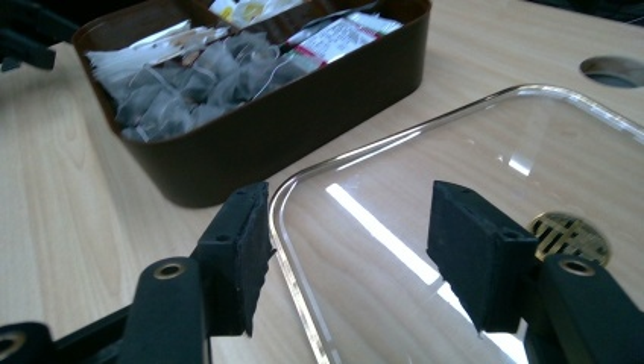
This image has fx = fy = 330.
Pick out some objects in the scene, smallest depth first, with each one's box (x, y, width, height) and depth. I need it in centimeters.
round brass grate: [529, 212, 82, 53], 15.4 cm
clear plastic tray: [270, 85, 374, 279], 20.3 cm
gray tea bag: [190, 105, 35, 22], 20.4 cm
gray tea bag: [126, 89, 67, 54], 21.2 cm
dark brown box: [73, 0, 358, 208], 21.2 cm
gray tea bag: [207, 70, 36, 41], 22.4 cm
gray tea bag: [115, 85, 46, 41], 22.5 cm
gray tea bag: [252, 55, 56, 44], 22.7 cm
gray tea bag: [179, 67, 38, 36], 23.0 cm
gray tea bag: [237, 44, 42, 56], 23.8 cm
gray tea bag: [194, 42, 44, 37], 24.8 cm
gray tea bag: [128, 65, 45, 24], 25.0 cm
gray tea bag: [155, 62, 35, 27], 25.0 cm
gray tea bag: [223, 32, 47, 33], 25.9 cm

